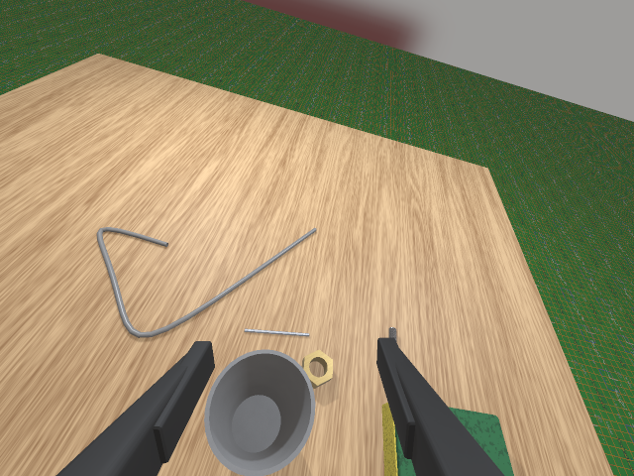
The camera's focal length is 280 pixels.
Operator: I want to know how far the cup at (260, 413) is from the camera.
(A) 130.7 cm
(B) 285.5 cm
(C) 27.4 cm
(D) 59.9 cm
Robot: C
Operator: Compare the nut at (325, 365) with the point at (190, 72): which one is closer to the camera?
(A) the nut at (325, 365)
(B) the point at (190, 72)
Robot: A
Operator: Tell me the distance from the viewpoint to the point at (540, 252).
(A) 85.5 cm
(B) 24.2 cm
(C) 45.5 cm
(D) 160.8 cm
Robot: D
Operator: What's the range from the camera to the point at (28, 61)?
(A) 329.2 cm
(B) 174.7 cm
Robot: B
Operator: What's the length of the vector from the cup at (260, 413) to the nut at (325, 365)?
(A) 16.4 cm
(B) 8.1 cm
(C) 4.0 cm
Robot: B
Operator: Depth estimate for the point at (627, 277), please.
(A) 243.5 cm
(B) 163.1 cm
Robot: B
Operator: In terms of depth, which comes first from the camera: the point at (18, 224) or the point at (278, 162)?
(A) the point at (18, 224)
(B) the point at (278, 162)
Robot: A
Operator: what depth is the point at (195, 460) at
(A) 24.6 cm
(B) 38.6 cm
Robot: A
